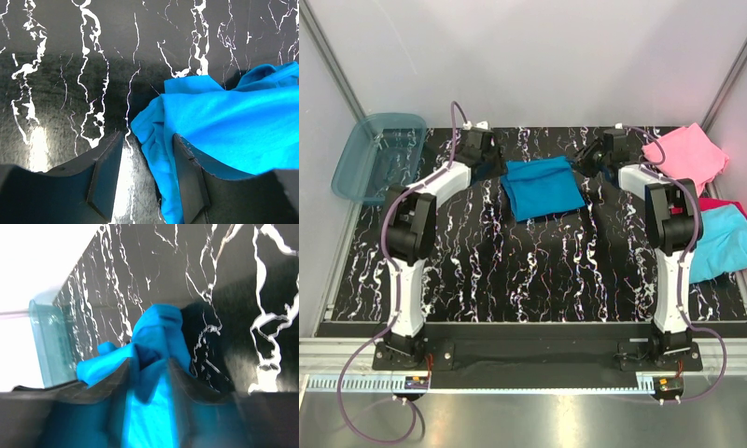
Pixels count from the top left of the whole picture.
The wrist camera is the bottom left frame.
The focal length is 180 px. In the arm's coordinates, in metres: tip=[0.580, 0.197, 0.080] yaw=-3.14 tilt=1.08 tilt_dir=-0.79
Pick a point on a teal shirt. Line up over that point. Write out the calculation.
Teal shirt: pixel (154, 336)
Going straight down, the gripper lands at: (164, 357)
Error right in the image ≈ -0.013 m
Error up in the image ≈ 0.017 m
Image right, in the arm's axes = (cos(yaw), sin(yaw)) = (cos(-3.14), sin(-3.14)) = (-1.000, -0.002)
Image up, in the arm's axes = (-sin(yaw), cos(yaw)) = (0.002, -1.000)
Move = error right × image right + error up × image up = -0.013 × (-1.000, -0.002) + 0.017 × (0.002, -1.000) = (0.013, -0.017) m
Goal = tip + move = (0.580, 0.197) + (0.013, -0.017) = (0.593, 0.180) m
Distance to move = √(0.013² + (-0.017)²) = 0.021 m
Lined up already (within 0.02 m)? 0.021 ≥ 0.02, so no
